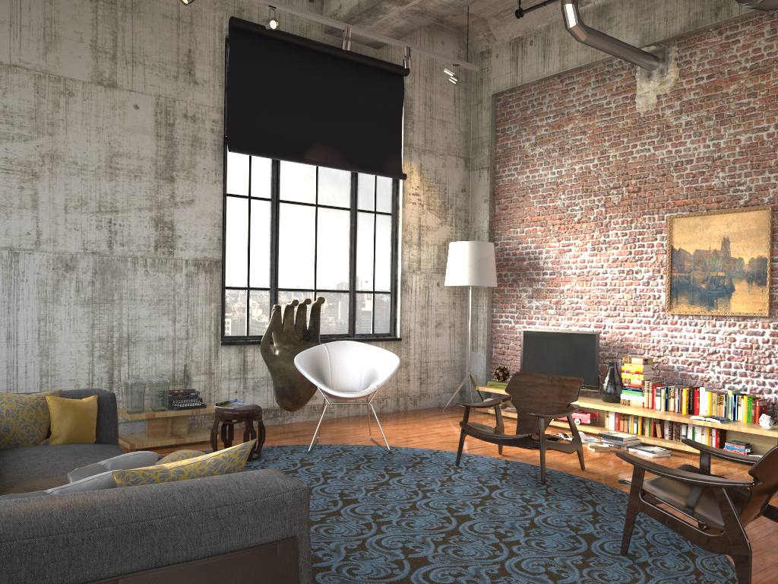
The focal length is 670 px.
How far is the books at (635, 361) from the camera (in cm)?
740.6
